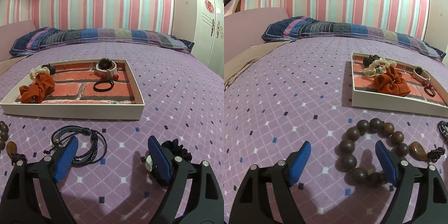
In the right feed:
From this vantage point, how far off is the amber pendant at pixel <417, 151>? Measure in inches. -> About 4.4 in
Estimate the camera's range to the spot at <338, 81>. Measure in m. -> About 0.239 m
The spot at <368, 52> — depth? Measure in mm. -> About 434 mm
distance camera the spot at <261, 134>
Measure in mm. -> About 137 mm
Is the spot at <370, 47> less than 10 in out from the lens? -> No
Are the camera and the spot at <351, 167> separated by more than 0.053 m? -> Yes
